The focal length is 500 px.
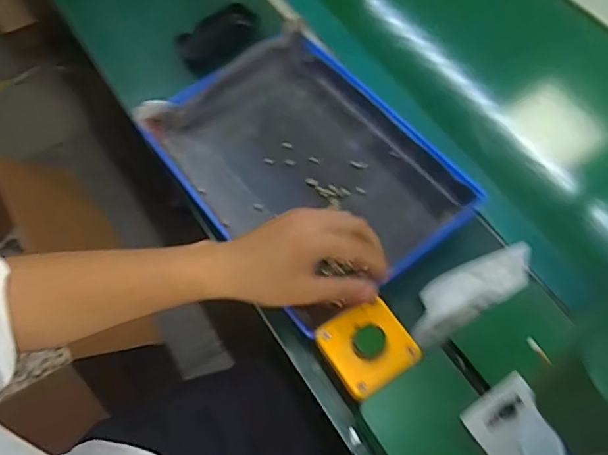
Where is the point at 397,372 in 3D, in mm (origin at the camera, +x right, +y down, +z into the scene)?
(78, 120, 413)

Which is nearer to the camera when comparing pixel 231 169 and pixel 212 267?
pixel 212 267

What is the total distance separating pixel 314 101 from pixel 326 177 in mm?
122

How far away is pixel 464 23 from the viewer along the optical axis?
76.5 centimetres

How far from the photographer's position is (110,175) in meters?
1.504

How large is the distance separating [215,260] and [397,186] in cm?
23.1

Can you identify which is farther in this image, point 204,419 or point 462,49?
point 462,49

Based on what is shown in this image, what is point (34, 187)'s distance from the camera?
1.155 m

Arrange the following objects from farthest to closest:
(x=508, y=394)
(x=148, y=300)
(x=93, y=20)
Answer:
(x=93, y=20)
(x=148, y=300)
(x=508, y=394)

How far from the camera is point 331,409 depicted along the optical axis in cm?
46.9

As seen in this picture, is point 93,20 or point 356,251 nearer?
point 356,251

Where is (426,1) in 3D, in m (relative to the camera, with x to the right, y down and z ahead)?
(0.186, -0.343, 0.758)

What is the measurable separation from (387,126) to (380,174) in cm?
8.5

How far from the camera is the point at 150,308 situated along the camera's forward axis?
1.427ft

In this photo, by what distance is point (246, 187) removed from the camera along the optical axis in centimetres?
55.9

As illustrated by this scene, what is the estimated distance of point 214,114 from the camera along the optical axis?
2.003 feet

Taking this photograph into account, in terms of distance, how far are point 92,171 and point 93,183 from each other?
37 millimetres

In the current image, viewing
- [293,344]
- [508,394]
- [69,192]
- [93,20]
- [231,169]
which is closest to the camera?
[508,394]

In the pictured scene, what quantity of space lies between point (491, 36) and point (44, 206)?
1000 millimetres

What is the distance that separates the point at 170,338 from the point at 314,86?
0.900 meters

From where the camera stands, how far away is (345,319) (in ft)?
1.417

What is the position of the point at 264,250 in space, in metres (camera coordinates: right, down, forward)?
(-0.032, 0.019, 0.413)

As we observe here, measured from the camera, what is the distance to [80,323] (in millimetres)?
433
